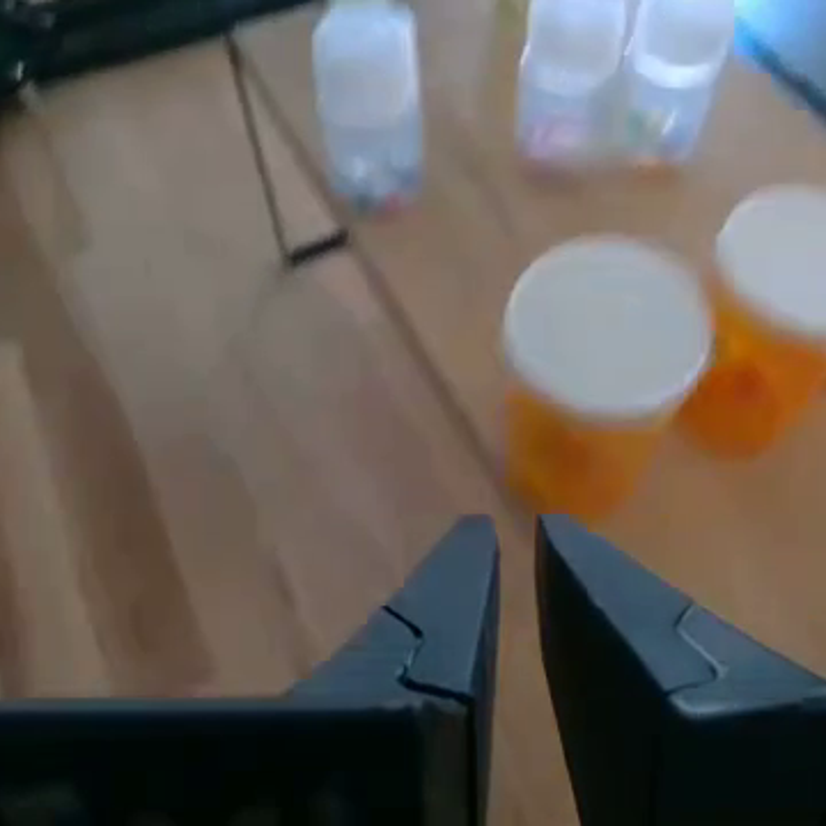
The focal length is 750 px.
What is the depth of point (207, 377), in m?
0.411
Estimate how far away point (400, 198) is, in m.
0.273
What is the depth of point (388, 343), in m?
0.427
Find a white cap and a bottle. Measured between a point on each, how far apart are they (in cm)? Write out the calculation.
White cap: pixel (606, 324), depth ≈ 16.6 cm
Bottle: pixel (365, 65), depth ≈ 22.8 cm
Offset in the image plane ≈ 10.7 cm
Depth offset = 22.8 - 16.6 = 6.2 cm
Total distance = √(offset in the image plane² + depth offset²) = √(10.7² + 6.2²) = 12.4 cm
